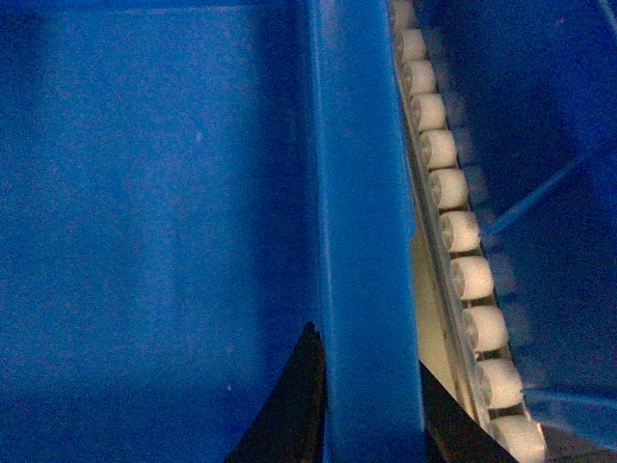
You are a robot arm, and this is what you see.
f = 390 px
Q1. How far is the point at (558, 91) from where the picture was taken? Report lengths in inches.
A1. 6.9 inches

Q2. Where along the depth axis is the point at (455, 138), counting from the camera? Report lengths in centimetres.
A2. 29.8 centimetres

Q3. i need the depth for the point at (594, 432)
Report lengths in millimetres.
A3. 184 millimetres

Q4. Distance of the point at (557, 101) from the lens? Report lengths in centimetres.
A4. 17.7 centimetres

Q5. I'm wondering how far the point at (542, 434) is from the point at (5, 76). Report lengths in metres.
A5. 0.397 metres

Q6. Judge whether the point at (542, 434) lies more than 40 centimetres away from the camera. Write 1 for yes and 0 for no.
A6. 0

